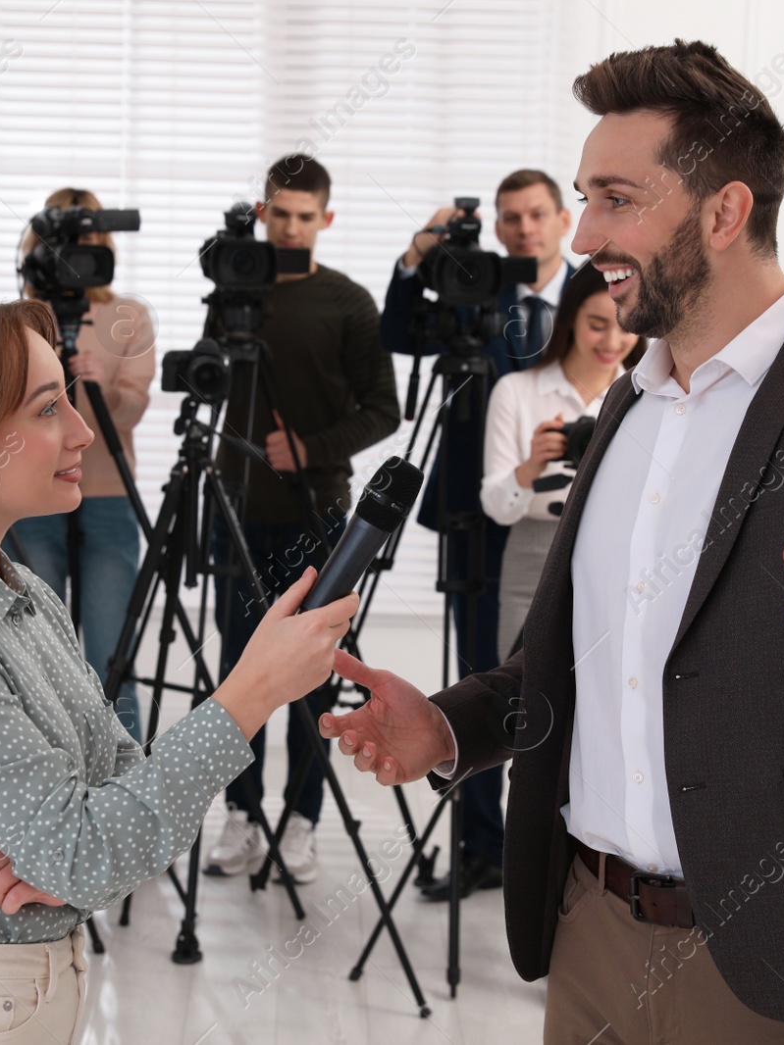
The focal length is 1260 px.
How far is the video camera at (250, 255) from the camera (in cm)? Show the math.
Opposite edges: (199, 253), (309, 253)
Physical size ≈ 25.4 cm
Apparent size = 309 - 199 = 110 px
Distance from the camera = focal length * physical size / apparent size = 1260 * 25.4 / 110 = 290.9 cm
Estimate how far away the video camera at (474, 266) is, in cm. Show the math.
Opposite edges: (455, 201), (533, 280)
Physical size ≈ 25.6 cm
Apparent size = sqrt((533 - 455)^2 + (280 - 201)^2) = 111 px
Distance from the camera = focal length * physical size / apparent size = 1260 * 25.6 / 111 = 290.6 cm
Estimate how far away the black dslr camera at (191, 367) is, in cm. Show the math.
Opposite edges: (162, 373), (230, 373)
Physical size ≈ 14.5 cm
Apparent size = 230 - 162 = 68 px
Distance from the camera = focal length * physical size / apparent size = 1260 * 14.5 / 68 = 268.7 cm
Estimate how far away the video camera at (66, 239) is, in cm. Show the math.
Opposite edges: (30, 226), (139, 226)
Physical size ≈ 24.4 cm
Apparent size = 139 - 30 = 109 px
Distance from the camera = focal length * physical size / apparent size = 1260 * 24.4 / 109 = 282.1 cm
